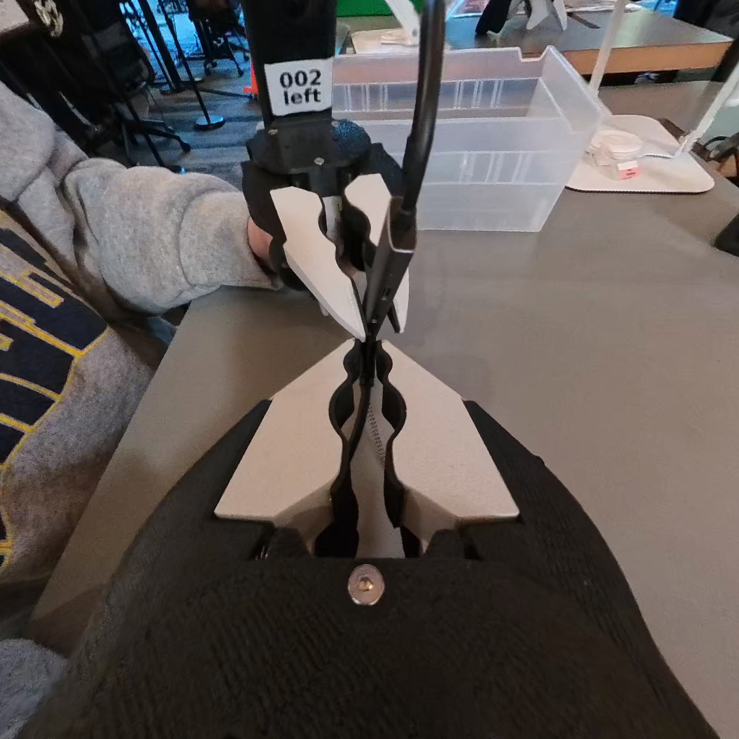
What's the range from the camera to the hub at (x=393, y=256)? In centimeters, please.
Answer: 9.9
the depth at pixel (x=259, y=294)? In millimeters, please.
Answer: 293
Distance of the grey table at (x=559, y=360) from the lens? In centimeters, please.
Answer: 23.4
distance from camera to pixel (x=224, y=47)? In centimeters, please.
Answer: 350.8
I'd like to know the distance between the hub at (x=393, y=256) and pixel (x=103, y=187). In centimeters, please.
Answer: 32.2
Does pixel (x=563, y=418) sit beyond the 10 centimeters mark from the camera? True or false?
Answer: true
